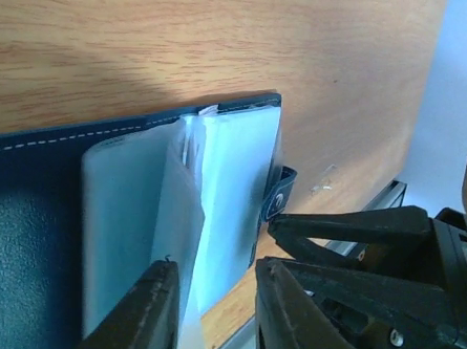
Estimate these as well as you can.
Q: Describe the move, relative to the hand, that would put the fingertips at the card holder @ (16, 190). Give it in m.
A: left by 0.05 m, up by 0.01 m, forward by 0.02 m
